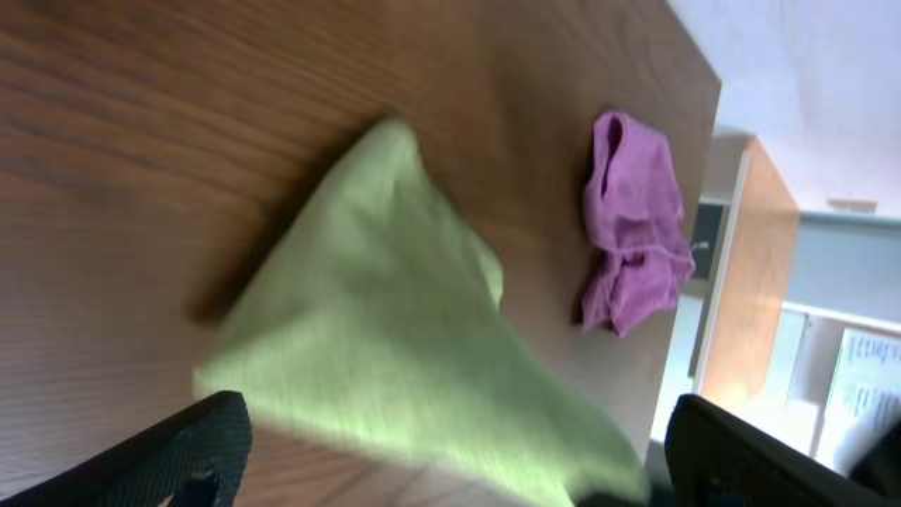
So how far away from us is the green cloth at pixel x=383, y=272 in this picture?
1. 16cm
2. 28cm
2.
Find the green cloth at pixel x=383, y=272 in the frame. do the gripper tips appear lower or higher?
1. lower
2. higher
1.
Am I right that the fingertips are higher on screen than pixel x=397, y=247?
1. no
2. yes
1.
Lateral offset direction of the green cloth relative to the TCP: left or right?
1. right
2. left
2.
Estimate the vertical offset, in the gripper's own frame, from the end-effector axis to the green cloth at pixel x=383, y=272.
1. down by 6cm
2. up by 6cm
1.
